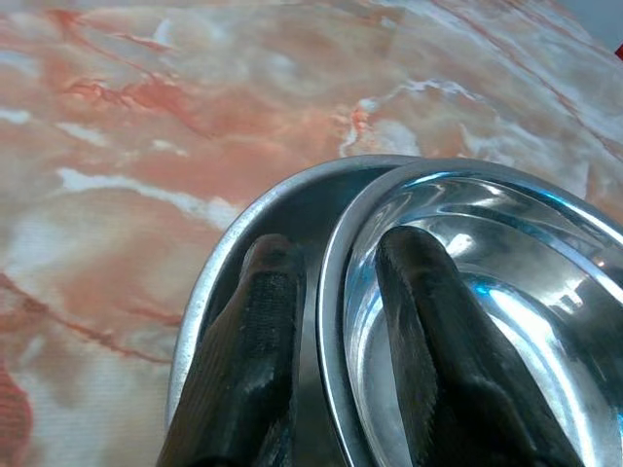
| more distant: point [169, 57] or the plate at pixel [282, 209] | point [169, 57] |
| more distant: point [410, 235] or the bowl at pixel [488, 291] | the bowl at pixel [488, 291] |
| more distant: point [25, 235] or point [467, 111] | point [467, 111] |
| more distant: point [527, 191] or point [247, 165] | point [247, 165] |
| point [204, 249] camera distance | 0.150 m |
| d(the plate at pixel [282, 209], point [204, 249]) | 0.033 m |
